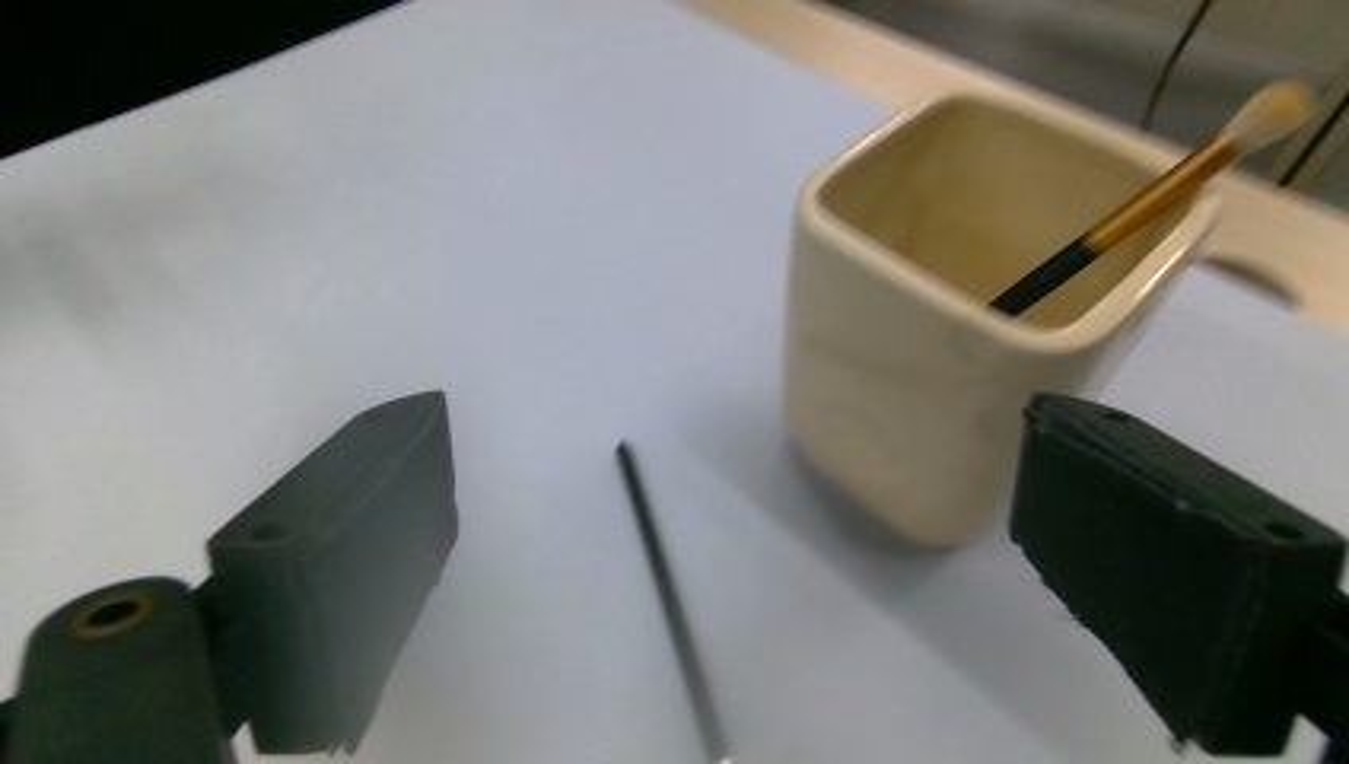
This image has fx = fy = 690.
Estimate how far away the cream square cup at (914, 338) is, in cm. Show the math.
True size ≈ 12.7 cm
Edges: (822, 468), (1070, 121)
Apparent size = √((1070 - 822)² + (468 - 121)²) = 427 px
Depth = focal length × true size / apparent size = 690 × 12.7 / 427 = 20.5 cm
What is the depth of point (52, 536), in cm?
26.2
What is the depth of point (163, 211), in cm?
38.1
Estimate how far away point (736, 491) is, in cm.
25.2
